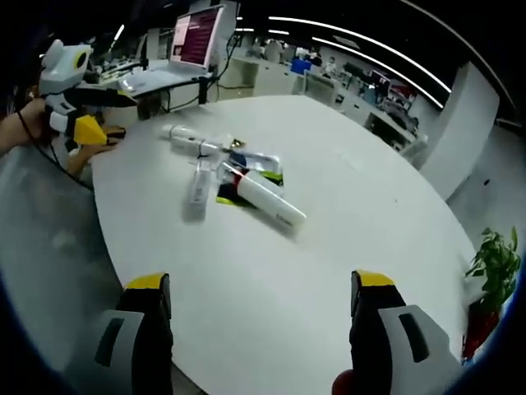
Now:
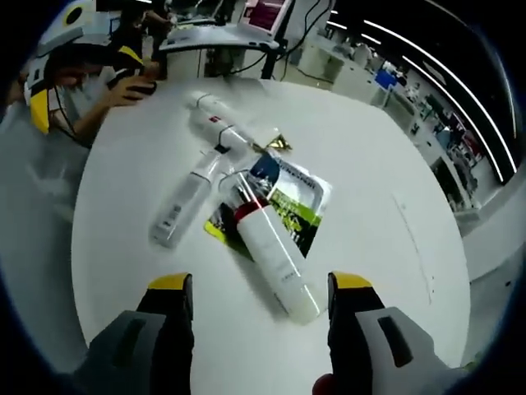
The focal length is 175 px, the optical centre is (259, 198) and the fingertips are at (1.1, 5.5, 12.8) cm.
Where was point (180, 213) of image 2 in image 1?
[203, 192]
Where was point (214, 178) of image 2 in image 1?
[210, 171]
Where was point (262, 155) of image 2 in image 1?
[230, 153]
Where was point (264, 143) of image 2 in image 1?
[228, 146]
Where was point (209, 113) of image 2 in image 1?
[184, 137]
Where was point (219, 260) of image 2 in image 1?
[234, 214]
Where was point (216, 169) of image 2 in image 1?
[208, 167]
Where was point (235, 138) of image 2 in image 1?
[209, 147]
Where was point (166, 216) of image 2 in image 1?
[194, 196]
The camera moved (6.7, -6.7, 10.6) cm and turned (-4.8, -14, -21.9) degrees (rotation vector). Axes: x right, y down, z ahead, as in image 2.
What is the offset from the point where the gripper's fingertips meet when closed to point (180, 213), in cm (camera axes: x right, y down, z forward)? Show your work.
Same point in image 1: (203, 192)
Lens distortion: small
With the camera's turn undone = (203, 192) rotated by (4.8, 14, 21.9) degrees = (255, 166)
Parallax in x = 255 - 180 = 75 px
Pixels from centre = 255 - 259 = -4 px
Depth = (focal length * move right - pixels from centre * move ahead) / parallax = (175 * 6.7 - (-4) * 10.6) / 75 = (1172.5 - (-42.4)) / 75 = 1214.9 / 75 = 16.2 cm
Right of the camera ≈ -7.9 cm
Down from the camera ≈ 1.5 cm
From the fingertips = (right, down, depth) - fingertips = (-7.9, 1.5, 16.2) - (1.1, 5.5, 12.8) = (-9.0, -4.0, 3.4) cm
If I closed now, would that point be between the fingertips? no
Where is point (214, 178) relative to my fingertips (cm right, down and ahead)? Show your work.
Same point in image 1: (210, 171)
Lens distortion: small
With the camera's turn undone = (210, 171) rotated by (4.8, 14, 21.9) degrees = (269, 149)
Parallax in x = 269 - 214 = 55 px
Pixels from centre = 269 - 259 = 10 px
Depth = (focal length * move right - pixels from centre * move ahead) / parallax = (175 * 6.7 - 10 * 10.6) / 55 = (1172.5 - 106) / 55 = 1066.5 / 55 = 19.4 cm
Right of the camera ≈ -5.2 cm
Down from the camera ≈ -2.3 cm
From the fingertips = (right, down, depth) - fingertips = (-5.2, -2.3, 19.4) - (1.1, 5.5, 12.8) = (-6.3, -7.8, 6.6) cm
If I closed now, would that point be between the fingertips? no
